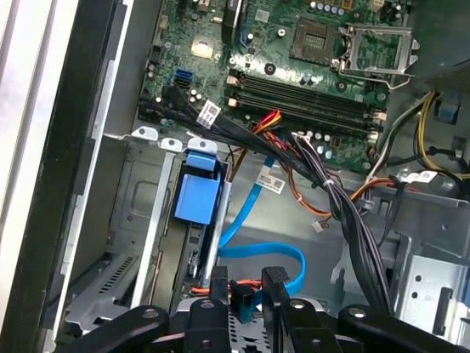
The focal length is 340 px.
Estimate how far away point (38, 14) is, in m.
0.352
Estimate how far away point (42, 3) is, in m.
0.352
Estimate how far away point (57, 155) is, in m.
0.178
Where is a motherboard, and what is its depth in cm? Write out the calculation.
Location: (257, 20)
Edge pixels: (162, 6), (398, 66)
Apparent size = √((398 - 162)² + (66 - 6)²) = 244 px
True size ≈ 24.1 cm
Distance from the camera = focal length · true size / apparent size = 340 · 24.1 / 244 = 33.6 cm
